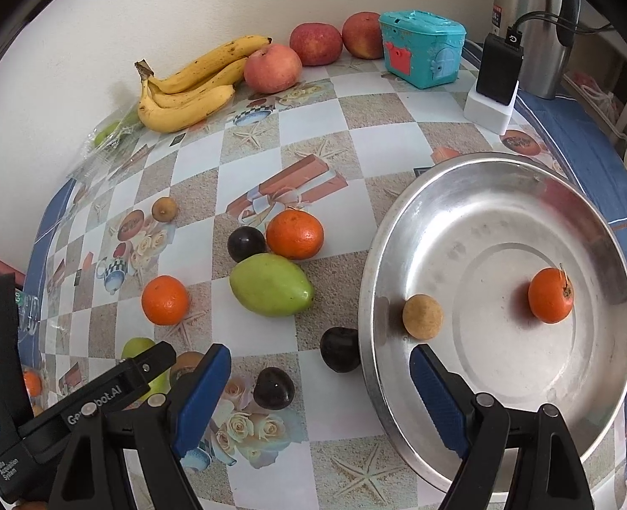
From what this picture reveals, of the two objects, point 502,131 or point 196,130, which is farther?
point 196,130

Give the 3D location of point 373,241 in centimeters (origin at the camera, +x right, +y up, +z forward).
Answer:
(3.4, 0.8, 14.2)

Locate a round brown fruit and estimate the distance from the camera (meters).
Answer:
[423,317], 0.130 meters

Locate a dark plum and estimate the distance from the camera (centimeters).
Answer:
(246, 242), 17.4 centimeters

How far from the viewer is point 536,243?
14.5 centimetres

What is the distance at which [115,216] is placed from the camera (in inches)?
10.68

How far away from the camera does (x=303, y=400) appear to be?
14.5 centimetres

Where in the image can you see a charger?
(495,84)

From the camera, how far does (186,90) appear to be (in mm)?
306

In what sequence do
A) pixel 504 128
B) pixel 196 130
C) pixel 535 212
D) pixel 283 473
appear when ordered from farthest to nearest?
pixel 196 130, pixel 504 128, pixel 535 212, pixel 283 473

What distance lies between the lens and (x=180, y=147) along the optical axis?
0.280 metres

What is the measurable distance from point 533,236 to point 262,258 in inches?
7.98

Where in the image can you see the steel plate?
(593, 224)

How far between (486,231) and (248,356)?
193 millimetres

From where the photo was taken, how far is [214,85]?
28.4cm

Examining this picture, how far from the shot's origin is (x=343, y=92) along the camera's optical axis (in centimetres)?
25.2

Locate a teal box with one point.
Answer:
(423, 47)

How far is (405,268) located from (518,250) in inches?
3.76

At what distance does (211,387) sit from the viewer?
82 mm

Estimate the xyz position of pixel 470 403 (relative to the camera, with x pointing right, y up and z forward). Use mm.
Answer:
(48, -44, 58)

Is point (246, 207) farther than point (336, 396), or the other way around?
point (246, 207)

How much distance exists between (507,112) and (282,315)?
27.0cm
